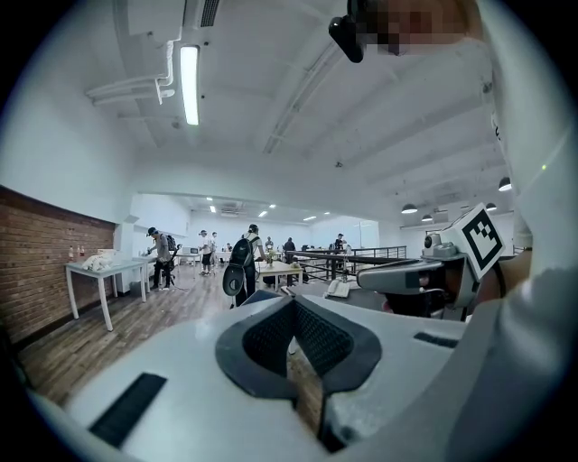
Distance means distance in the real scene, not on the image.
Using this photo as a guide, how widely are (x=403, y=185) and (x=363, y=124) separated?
3268 millimetres

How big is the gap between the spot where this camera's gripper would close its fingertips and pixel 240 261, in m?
2.071

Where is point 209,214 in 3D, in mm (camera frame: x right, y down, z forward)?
(-3684, -739, 5792)

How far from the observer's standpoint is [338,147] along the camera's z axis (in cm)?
306.5

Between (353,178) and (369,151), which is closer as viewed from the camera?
(369,151)

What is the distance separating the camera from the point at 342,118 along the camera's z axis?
2.226m

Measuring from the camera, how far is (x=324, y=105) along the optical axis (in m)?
1.968

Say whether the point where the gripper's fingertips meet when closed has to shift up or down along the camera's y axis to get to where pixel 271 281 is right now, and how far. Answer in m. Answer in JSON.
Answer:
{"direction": "down", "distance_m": 1.426}

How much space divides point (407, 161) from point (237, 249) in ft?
15.930

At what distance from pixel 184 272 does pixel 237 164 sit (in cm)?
451.7

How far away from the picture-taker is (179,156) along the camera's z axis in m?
2.253

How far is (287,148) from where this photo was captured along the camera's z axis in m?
3.208

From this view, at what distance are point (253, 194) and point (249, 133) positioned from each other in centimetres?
135.1

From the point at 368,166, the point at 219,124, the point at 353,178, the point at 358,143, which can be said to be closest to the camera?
the point at 219,124

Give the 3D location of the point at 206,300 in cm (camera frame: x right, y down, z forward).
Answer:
(-172.6, 145.9, 240.1)

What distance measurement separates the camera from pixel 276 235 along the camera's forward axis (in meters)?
5.564

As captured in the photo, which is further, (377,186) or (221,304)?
(377,186)

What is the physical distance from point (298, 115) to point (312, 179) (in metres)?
1.807

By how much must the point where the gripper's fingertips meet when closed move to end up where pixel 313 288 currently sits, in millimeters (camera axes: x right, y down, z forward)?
(233, 522, 1165)

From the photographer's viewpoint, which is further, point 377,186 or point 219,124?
point 377,186

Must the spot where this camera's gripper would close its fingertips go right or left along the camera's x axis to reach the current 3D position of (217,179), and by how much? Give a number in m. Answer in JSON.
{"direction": "left", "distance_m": 1.566}

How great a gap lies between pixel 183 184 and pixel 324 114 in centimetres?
317.9

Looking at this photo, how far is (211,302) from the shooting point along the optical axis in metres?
2.307

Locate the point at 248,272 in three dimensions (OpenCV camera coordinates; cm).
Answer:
(-63.3, 65.6, 203.1)

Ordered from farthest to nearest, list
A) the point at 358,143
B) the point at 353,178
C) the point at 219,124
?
the point at 353,178, the point at 358,143, the point at 219,124

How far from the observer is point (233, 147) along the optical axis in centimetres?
280.1

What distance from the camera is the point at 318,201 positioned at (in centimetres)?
381.0
